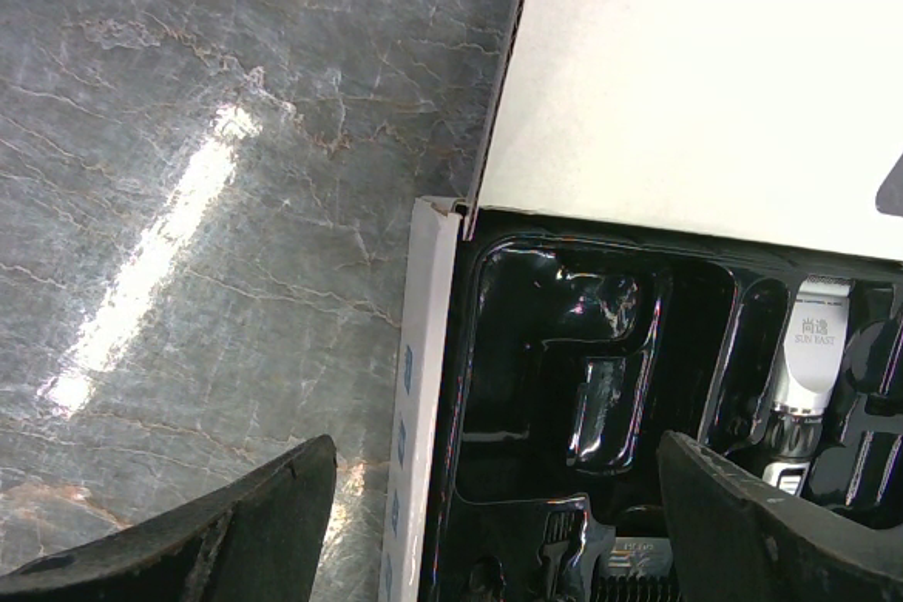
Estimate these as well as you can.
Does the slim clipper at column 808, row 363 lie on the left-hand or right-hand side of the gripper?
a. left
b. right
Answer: b.
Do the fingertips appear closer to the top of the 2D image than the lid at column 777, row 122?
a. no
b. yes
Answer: a.
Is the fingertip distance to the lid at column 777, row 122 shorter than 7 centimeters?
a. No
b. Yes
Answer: a.
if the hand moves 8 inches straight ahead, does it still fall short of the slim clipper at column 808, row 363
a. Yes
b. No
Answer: b.
